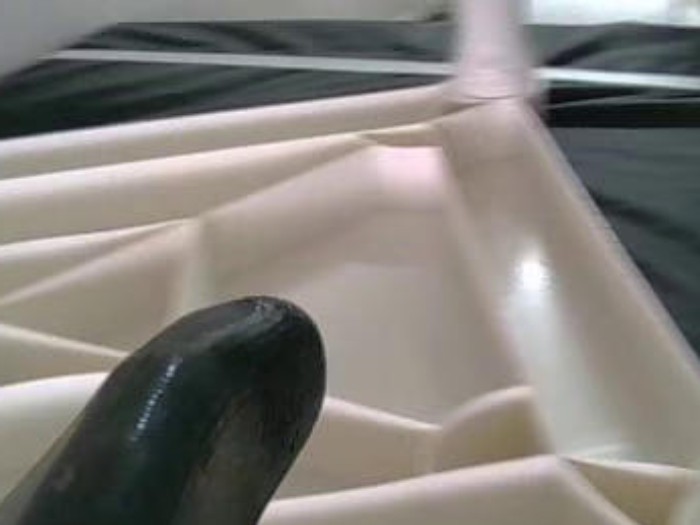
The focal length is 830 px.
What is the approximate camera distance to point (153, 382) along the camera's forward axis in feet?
0.24

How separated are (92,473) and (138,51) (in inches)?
35.31

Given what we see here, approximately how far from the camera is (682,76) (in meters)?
0.79

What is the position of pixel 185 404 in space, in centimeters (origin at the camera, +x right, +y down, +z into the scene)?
(-1.4, 1.2, 7.1)

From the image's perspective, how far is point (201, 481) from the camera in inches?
2.70

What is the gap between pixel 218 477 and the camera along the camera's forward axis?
0.236 feet

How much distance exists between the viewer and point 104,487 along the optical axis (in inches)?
2.47

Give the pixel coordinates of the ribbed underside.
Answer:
[404,254]

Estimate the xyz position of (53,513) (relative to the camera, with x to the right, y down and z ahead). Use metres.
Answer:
(-0.021, 0.018, 0.061)

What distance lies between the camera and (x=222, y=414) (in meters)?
0.07

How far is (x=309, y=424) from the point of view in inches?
3.95

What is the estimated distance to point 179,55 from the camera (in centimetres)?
88.7
